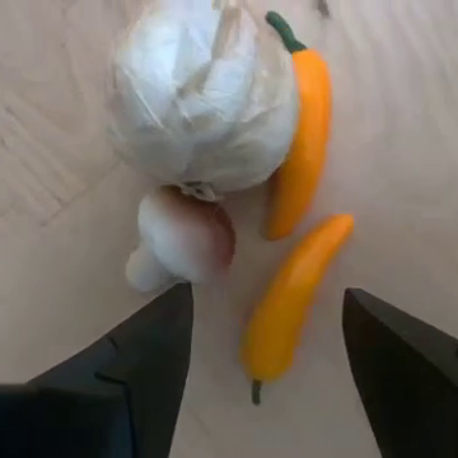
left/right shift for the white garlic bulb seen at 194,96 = 0.018 m to the left
